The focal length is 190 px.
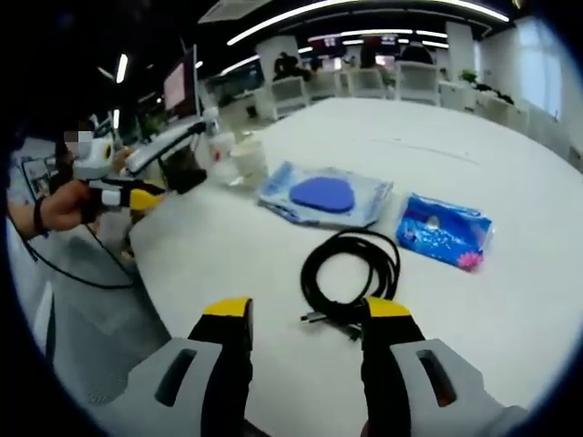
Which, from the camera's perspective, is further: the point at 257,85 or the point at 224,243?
the point at 257,85

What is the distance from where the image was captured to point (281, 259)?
0.239 meters

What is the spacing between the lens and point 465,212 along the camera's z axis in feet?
0.665

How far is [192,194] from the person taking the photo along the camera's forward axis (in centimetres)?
43.6

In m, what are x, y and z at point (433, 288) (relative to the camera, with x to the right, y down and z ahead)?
(0.144, 0.080, 0.161)

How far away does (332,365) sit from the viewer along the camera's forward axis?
0.437 feet

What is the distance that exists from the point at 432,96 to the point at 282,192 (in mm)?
2005

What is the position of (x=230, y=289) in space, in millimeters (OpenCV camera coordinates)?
(-85, 94, 217)

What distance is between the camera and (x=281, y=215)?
0.302 metres

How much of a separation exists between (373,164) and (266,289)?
305mm

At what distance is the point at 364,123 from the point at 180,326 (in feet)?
2.253

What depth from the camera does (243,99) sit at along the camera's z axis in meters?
3.650

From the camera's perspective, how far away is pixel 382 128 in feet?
1.648

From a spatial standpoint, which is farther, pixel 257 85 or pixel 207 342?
pixel 257 85

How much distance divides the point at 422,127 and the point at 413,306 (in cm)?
56.5

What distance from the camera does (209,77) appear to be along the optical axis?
3.185m

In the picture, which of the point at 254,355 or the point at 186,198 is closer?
the point at 254,355
